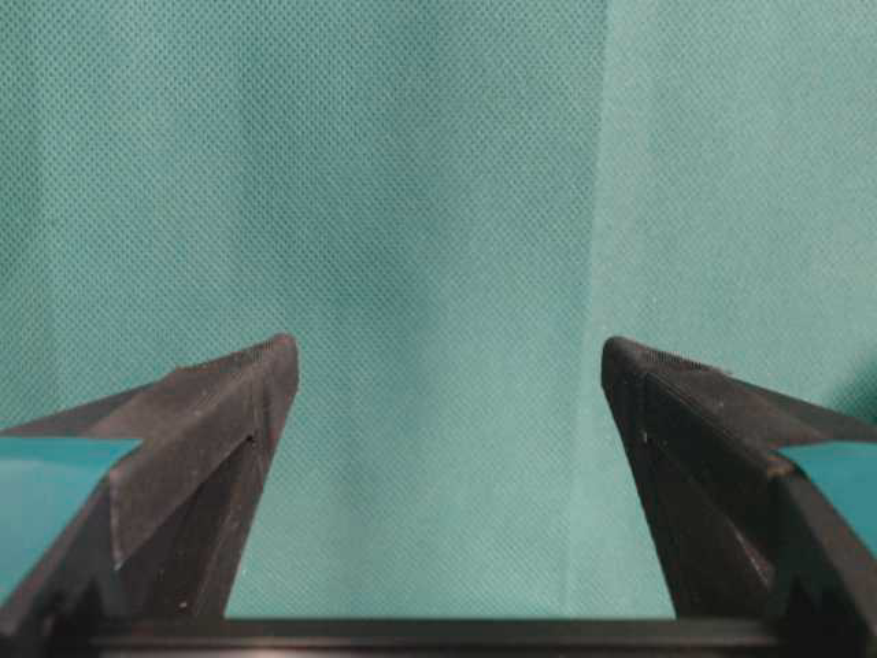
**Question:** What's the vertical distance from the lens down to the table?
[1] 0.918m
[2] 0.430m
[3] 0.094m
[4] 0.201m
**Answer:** [4]

